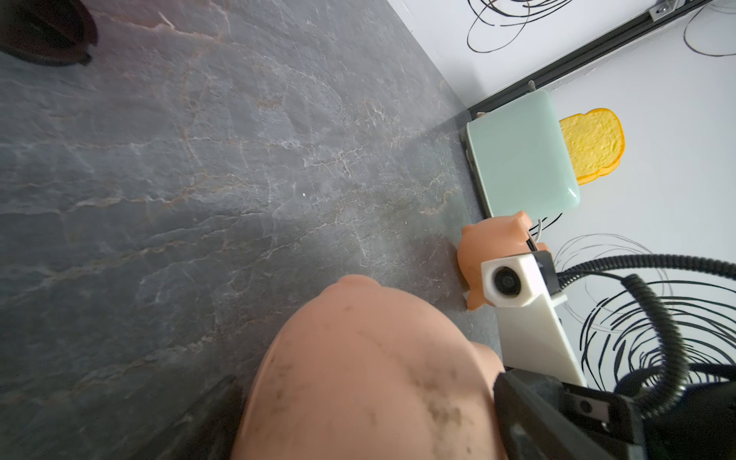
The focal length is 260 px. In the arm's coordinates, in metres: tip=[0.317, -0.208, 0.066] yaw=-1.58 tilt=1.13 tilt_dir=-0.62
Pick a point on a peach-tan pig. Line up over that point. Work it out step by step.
Peach-tan pig: at (490, 247)
Spot straight below the gripper: (366, 378)
Error right in the picture: about 0.256 m
Error up in the picture: about 0.112 m
Picture right, in the arm's axes = (cos(yaw), sin(yaw)) = (cos(-1.58), sin(-1.58)) = (-0.009, -1.000)
Picture up, in the arm's axes = (-sin(yaw), cos(yaw)) = (1.000, -0.009)
Move = error right * picture right + error up * picture up = 0.256 * (-0.009, -1.000) + 0.112 * (1.000, -0.009) = (0.110, -0.257) m
New position = tip + move = (0.317, -0.208) + (0.110, -0.257) = (0.427, -0.465) m
Length of the move = sqrt(0.110^2 + (-0.257)^2) = 0.280 m
Already lined up (within 0.02 m)? 0.280 >= 0.02, so no
